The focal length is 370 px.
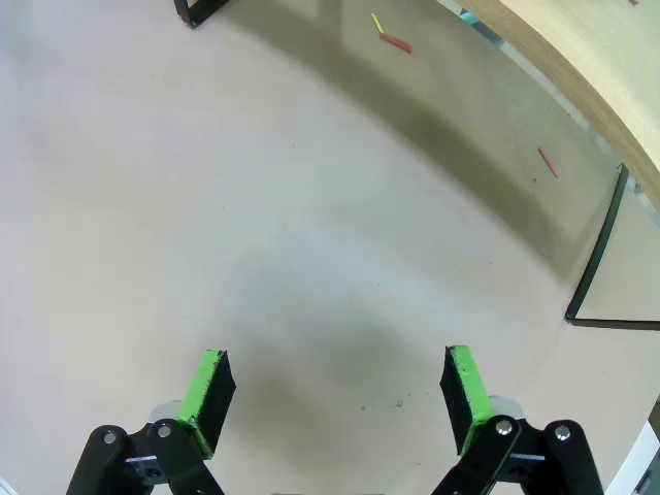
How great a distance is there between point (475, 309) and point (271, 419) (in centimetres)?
16.8

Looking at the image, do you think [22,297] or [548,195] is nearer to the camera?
[22,297]

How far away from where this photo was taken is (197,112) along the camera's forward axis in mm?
251

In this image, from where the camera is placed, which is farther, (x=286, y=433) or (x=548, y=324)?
(x=548, y=324)

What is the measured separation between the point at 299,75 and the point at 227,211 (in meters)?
0.118

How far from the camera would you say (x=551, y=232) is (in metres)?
0.277

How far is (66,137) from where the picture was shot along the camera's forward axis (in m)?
0.236

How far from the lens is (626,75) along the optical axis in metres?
0.110

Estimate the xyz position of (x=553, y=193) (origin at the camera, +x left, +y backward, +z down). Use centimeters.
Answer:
(-19.4, -28.1, -5.2)

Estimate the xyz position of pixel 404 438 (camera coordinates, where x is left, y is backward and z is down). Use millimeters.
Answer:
(-55, -248, 137)

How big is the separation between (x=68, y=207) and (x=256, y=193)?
14.9 cm

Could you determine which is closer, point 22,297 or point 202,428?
point 202,428

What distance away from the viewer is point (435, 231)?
26.4 centimetres

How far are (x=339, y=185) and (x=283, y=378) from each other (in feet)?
0.459

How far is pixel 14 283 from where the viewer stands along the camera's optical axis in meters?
0.221

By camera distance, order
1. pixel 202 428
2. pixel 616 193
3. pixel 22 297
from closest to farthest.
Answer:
pixel 202 428 → pixel 22 297 → pixel 616 193

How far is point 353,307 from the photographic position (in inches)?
9.92

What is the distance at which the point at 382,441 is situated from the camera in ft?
0.807

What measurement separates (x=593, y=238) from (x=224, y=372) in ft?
1.066

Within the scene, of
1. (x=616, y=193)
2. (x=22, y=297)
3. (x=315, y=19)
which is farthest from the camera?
(x=616, y=193)

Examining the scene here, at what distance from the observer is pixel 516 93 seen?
287mm

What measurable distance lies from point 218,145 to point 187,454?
21.6cm

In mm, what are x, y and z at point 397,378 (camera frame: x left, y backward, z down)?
(-48, -251, 89)
